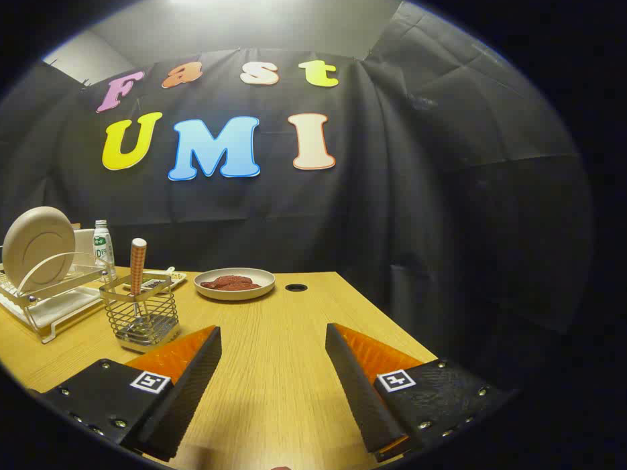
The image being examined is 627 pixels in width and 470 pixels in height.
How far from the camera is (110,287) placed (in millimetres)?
182

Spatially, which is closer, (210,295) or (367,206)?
(210,295)

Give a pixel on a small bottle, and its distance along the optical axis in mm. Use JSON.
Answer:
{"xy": [102, 245], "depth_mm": 379}

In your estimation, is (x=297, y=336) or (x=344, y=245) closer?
(x=297, y=336)

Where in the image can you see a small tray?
(153, 283)

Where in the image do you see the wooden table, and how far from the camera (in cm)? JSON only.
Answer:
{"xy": [271, 367], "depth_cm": 20.7}

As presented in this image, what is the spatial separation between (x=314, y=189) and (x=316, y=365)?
0.670 m

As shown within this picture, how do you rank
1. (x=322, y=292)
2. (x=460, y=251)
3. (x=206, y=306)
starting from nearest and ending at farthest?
(x=206, y=306) → (x=322, y=292) → (x=460, y=251)

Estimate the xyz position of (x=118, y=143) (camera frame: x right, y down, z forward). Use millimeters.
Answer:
(-802, -472, 574)

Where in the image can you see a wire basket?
[141,317]

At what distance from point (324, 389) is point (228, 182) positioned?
0.740 meters

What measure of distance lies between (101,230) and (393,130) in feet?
3.474

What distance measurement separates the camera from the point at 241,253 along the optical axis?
0.728 m

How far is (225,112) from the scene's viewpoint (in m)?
0.699

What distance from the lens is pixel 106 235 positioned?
39.3 centimetres

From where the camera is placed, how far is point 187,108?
0.655 meters

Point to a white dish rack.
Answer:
(43, 297)

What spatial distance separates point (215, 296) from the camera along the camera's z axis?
15.23 inches

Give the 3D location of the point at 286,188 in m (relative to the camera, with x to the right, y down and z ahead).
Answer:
(-0.094, -0.192, 0.760)

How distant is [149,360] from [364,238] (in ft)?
2.594

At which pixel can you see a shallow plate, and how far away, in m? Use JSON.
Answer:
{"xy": [235, 283], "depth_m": 0.468}

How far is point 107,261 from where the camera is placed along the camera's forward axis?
39.1 centimetres

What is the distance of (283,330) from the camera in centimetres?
30.5
